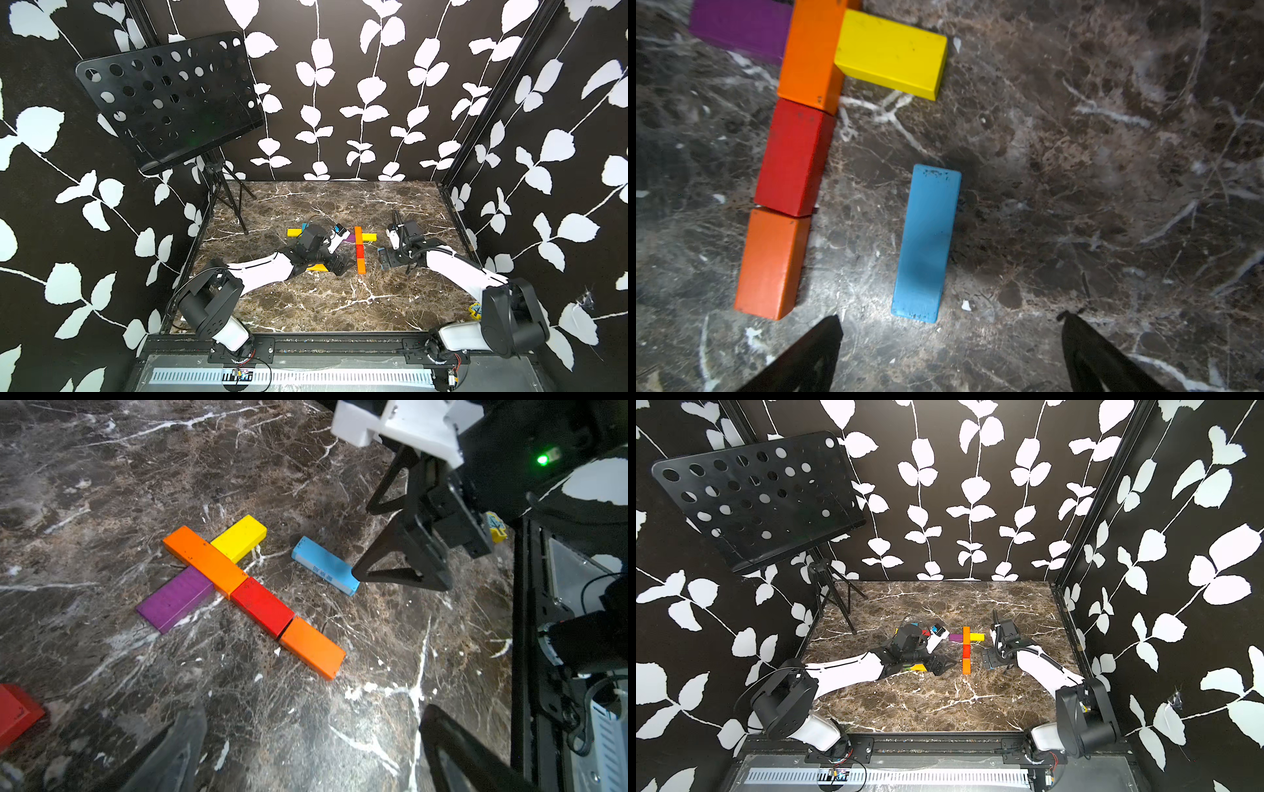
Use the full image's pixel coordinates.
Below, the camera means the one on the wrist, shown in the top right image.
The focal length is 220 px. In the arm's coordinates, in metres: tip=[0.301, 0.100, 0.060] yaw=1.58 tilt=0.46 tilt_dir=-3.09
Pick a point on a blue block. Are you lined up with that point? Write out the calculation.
Blue block: at (926, 242)
Going straight down, the gripper lands at: (950, 283)
Offset right in the picture ≈ -0.014 m
Offset up in the picture ≈ 0.027 m
Picture right, in the arm's axes = (cos(yaw), sin(yaw)) = (cos(1.58), sin(1.58)) = (-0.009, 1.000)
Picture up, in the arm's axes = (-sin(yaw), cos(yaw)) = (-1.000, -0.009)
Move = offset right * picture right + offset up * picture up = -0.014 * (-0.009, 1.000) + 0.027 * (-1.000, -0.009) = (-0.027, -0.014) m
Goal = tip + move = (0.301, 0.100) + (-0.027, -0.014) = (0.274, 0.086) m
Length of the move = sqrt((-0.027)^2 + (-0.014)^2) = 0.030 m
Lined up (within 0.02 m)? 0.030 >= 0.02, so no
